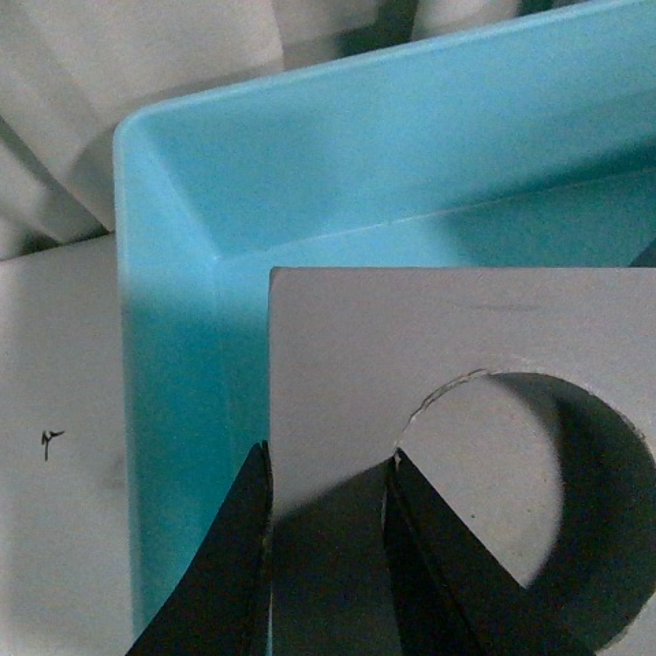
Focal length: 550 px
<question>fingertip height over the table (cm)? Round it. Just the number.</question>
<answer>15</answer>
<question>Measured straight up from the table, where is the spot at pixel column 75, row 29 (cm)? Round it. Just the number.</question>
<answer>14</answer>
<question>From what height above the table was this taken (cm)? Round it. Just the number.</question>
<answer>25</answer>
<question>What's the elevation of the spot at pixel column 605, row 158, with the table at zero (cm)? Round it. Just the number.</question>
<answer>2</answer>
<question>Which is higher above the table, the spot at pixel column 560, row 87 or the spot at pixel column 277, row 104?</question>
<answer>spot at pixel column 277, row 104</answer>
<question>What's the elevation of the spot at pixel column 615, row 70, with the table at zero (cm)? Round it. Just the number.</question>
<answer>8</answer>
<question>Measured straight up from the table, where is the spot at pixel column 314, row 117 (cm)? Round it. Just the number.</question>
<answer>9</answer>
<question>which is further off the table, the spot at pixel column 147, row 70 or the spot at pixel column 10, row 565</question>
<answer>spot at pixel column 147, row 70</answer>
